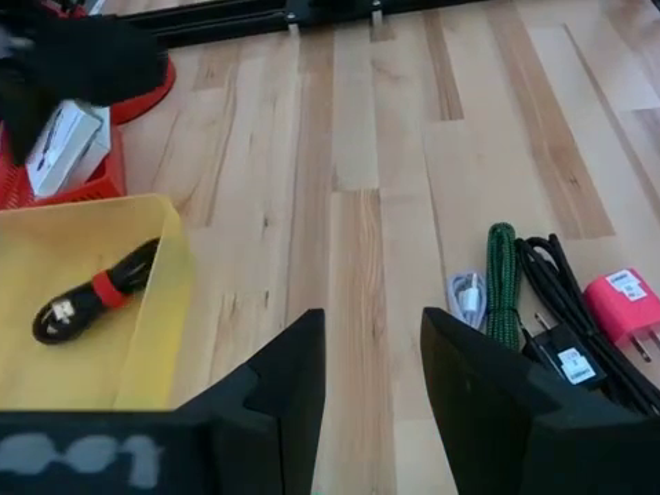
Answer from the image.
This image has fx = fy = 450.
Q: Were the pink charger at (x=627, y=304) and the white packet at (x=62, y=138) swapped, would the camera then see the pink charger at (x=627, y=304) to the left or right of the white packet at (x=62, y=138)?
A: Left
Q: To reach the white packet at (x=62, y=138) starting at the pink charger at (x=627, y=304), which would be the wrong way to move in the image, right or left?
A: Right
